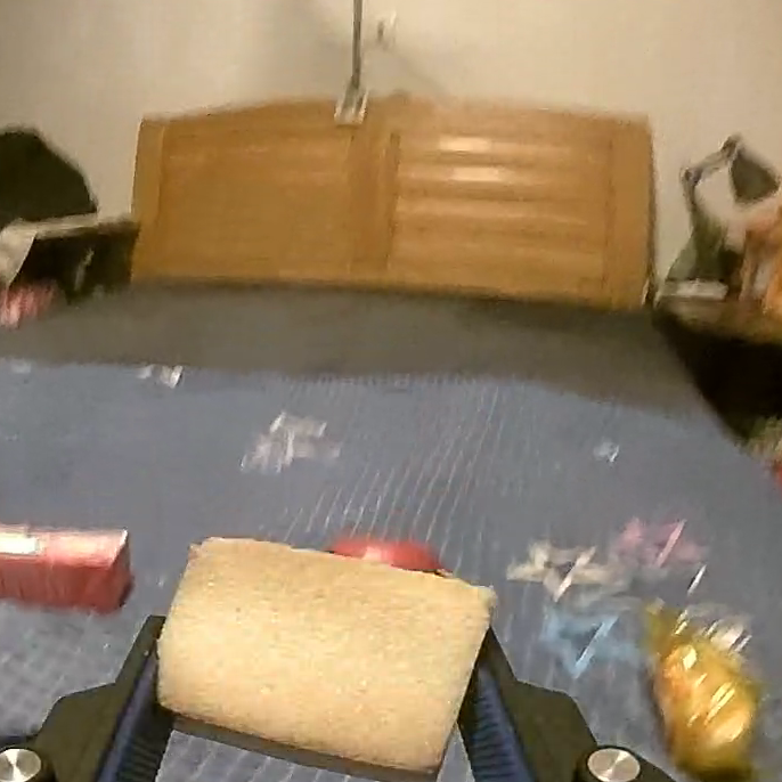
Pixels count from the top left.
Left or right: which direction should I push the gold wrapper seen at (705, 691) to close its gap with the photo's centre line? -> left
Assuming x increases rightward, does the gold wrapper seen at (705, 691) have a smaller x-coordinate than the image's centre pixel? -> no
